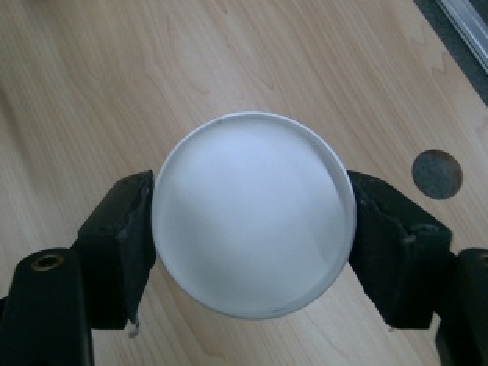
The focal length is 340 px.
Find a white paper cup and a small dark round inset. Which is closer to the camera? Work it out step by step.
White paper cup: at (254, 205), depth: about 9.0 cm
Small dark round inset: at (435, 168), depth: about 33.3 cm
Depths: 9.0 < 33.3
Closer: white paper cup
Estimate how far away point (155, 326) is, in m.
0.297
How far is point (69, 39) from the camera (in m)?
0.350
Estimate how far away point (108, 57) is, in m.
0.347
